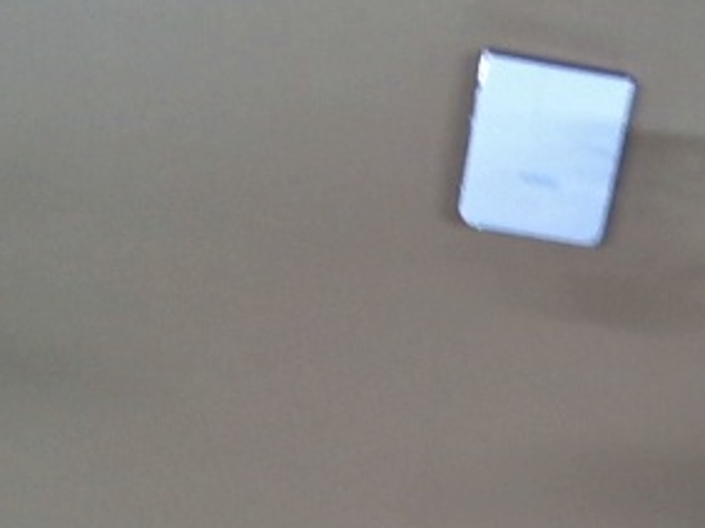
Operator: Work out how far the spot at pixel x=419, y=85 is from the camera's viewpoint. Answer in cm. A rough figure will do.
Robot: Around 50 centimetres
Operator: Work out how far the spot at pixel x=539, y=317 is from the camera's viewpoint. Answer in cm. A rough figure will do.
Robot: Around 52 centimetres
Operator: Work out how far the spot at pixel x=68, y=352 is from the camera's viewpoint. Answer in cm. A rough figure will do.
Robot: Around 57 centimetres
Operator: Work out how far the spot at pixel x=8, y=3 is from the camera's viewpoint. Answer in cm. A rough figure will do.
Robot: Around 53 centimetres
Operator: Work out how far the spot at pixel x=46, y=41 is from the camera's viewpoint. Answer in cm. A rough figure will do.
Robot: Around 53 centimetres
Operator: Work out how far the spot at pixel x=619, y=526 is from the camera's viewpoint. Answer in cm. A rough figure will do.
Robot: Around 54 centimetres
